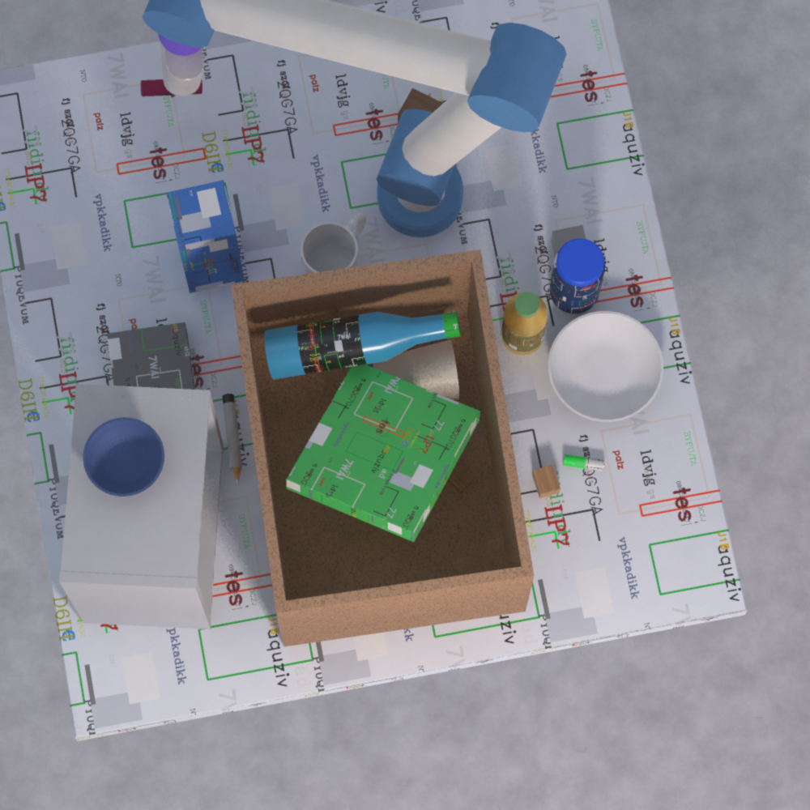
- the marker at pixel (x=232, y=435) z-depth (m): 3.42
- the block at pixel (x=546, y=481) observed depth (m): 3.39
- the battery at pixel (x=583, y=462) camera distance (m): 3.41
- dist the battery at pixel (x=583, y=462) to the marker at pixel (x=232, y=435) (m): 0.44
